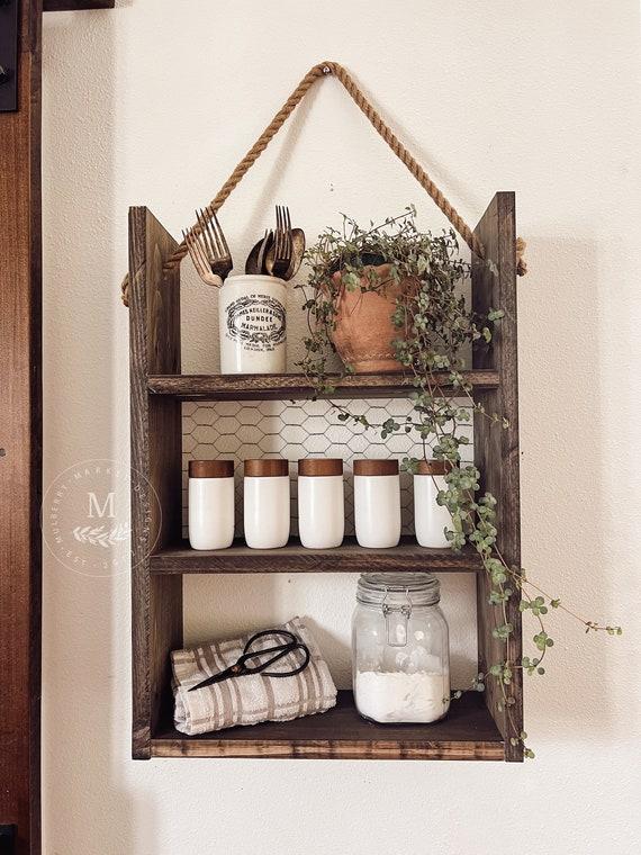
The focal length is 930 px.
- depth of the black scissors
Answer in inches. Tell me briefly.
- Maybe 42.2 inches.
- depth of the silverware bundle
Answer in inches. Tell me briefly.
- Maybe 41.6 inches.
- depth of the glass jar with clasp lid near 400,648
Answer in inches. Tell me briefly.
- Maybe 40.5 inches.
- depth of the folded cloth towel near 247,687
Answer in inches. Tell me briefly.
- Maybe 40.5 inches.
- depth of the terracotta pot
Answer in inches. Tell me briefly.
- Maybe 39.2 inches.
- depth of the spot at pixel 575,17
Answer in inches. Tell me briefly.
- Maybe 45.0 inches.
